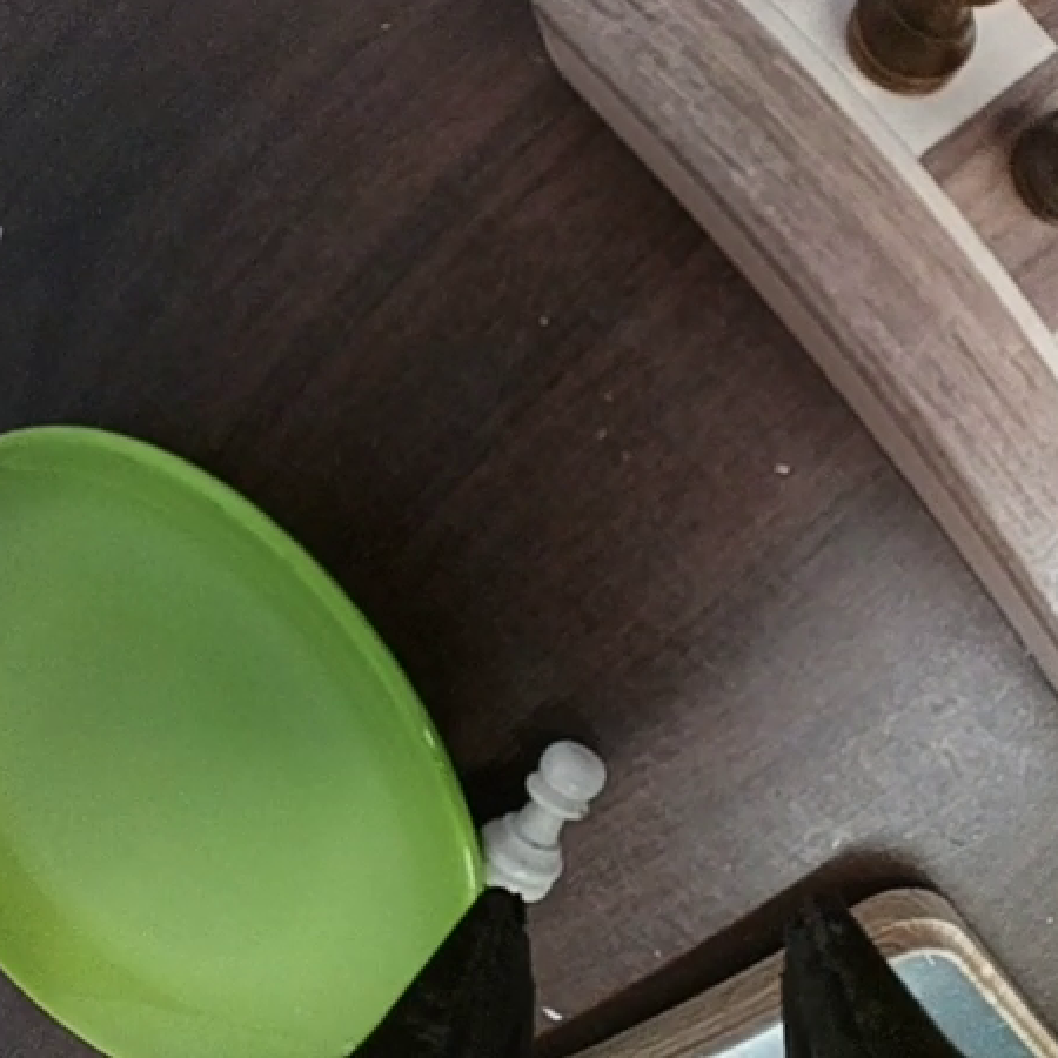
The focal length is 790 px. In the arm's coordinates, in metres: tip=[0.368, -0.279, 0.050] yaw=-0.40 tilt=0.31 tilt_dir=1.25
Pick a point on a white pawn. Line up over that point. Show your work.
White pawn: at (541, 812)
Where the gripper would land: (664, 791)
Error right in the image ≈ -0.021 m
Error up in the image ≈ -0.002 m
Image right, in the arm's axes = (cos(yaw), sin(yaw)) = (cos(-0.40), sin(-0.40)) = (0.921, -0.389)
Image up, in the arm's axes = (-sin(yaw), cos(yaw)) = (0.389, 0.921)
Move = error right * image right + error up * image up = -0.021 * (0.921, -0.389) + (-0.002) * (0.389, 0.921) = (-0.020, 0.006) m
Goal = tip + move = (0.368, -0.279) + (-0.020, 0.006) = (0.348, -0.273) m
Length of the move = sqrt((-0.020)^2 + 0.006^2) = 0.021 m
Lined up before moving (within 0.02 m)? 0.021 >= 0.02, so no
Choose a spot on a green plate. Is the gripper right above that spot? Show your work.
Green plate: at (135, 730)
Where the gripper would land: (664, 791)
Error right in the image ≈ -0.104 m
Error up in the image ≈ 0.007 m
Image right, in the arm's axes = (cos(yaw), sin(yaw)) = (cos(-0.40), sin(-0.40)) = (0.921, -0.389)
Image up, in the arm's axes = (-sin(yaw), cos(yaw)) = (0.389, 0.921)
Move = error right * image right + error up * image up = -0.104 * (0.921, -0.389) + 0.007 * (0.389, 0.921) = (-0.093, 0.047) m
Goal = tip + move = (0.368, -0.279) + (-0.093, 0.047) = (0.275, -0.232) m
Length of the move = sqrt((-0.093)^2 + 0.047^2) = 0.104 m
Lined up (within 0.02 m)? 0.104 >= 0.02, so no
